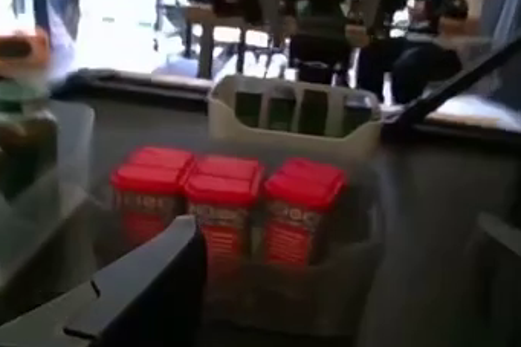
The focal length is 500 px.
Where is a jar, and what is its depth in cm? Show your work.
Location: (26, 126)
Endpoints: (14, 81), (36, 181)
Size in pixels = sqrt((36 - 14)**2 + (181 - 81)**2) = 102 px
True size ~ 8.3 cm
Distance = focal length * true size / size in pixels = 500 * 8.3 / 102 = 40.7 cm
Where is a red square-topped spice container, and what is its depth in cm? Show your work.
Location: (152, 175)
Endpoints: (115, 190), (182, 202)
Size in pixels = sqrt((182 - 115)**2 + (202 - 190)**2) = 68 px
True size ~ 4.6 cm
Distance = focal length * true size / size in pixels = 500 * 4.6 / 68 = 33.8 cm
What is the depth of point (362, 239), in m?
0.385
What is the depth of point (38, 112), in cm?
39.1
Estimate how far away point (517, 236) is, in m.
0.090
